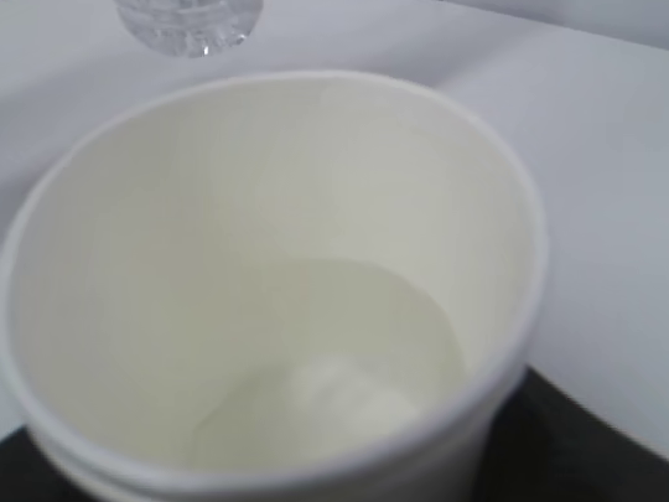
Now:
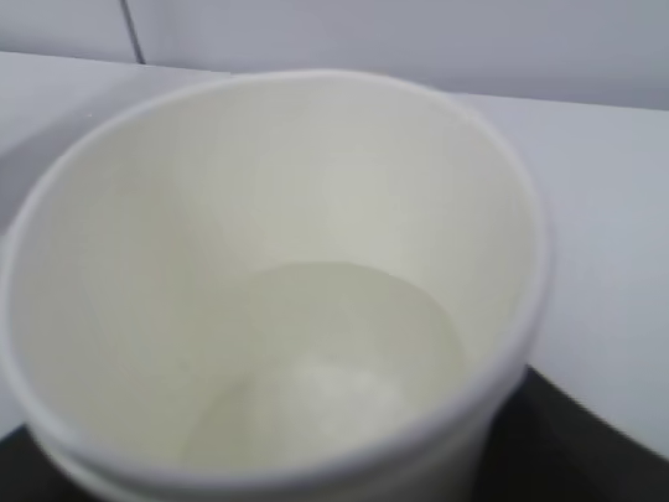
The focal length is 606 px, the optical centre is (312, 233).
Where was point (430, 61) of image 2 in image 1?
out of view
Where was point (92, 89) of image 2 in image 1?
[392, 27]
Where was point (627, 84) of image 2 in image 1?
out of view
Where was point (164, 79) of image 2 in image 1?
[467, 27]
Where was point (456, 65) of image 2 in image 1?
out of view
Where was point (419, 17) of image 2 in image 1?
out of view
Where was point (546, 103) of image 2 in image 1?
out of view
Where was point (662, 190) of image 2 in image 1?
out of view
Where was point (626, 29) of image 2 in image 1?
out of view
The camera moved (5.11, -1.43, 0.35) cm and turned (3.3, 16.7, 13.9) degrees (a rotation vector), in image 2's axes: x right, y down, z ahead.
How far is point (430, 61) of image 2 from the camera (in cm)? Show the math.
In image 1: out of view, so can't triangulate
Estimated depth ≈ 35.0 cm
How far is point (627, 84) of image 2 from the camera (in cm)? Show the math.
In image 1: out of view, so can't triangulate
Estimated depth ≈ 30.8 cm
